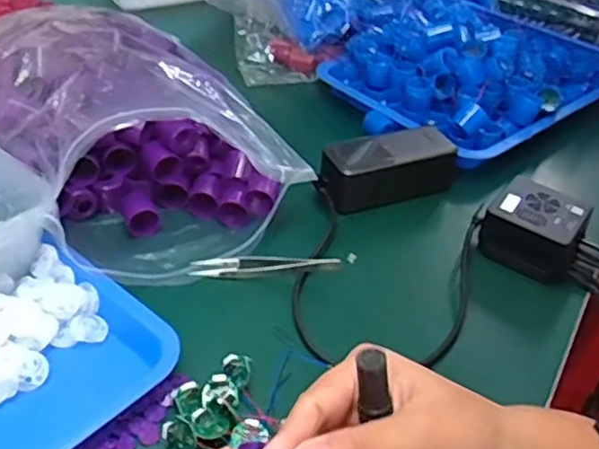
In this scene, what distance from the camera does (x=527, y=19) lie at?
90.2cm

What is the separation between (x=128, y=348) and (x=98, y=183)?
184 millimetres

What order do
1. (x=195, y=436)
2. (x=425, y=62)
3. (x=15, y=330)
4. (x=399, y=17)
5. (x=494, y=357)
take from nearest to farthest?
(x=195, y=436) < (x=15, y=330) < (x=494, y=357) < (x=425, y=62) < (x=399, y=17)

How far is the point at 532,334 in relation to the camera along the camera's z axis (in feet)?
1.791

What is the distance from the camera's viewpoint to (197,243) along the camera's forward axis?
59.9 cm

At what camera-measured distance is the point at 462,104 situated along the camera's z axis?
2.401ft

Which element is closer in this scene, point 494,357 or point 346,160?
point 494,357

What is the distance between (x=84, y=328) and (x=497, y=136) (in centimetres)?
47.9

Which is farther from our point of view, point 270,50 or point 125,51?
point 270,50

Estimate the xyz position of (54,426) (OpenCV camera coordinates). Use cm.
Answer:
(-16.0, 13.2, 44.3)

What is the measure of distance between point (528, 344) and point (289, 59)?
1.656ft

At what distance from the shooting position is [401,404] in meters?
0.302

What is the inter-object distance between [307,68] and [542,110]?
30.5 centimetres

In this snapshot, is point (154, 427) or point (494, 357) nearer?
point (154, 427)

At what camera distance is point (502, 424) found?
1.033 feet

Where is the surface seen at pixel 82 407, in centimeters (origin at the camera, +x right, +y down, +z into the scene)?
(-14.6, 12.3, 45.7)

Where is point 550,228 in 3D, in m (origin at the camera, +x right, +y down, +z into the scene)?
(0.218, 0.003, 0.569)

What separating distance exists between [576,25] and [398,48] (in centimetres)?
27.9

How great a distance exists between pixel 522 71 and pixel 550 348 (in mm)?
384

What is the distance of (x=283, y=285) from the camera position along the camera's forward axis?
1.868 feet

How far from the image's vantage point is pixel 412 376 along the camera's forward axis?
31.2 centimetres

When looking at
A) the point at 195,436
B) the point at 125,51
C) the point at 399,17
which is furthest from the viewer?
the point at 399,17

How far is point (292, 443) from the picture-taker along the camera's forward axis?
28.8 centimetres
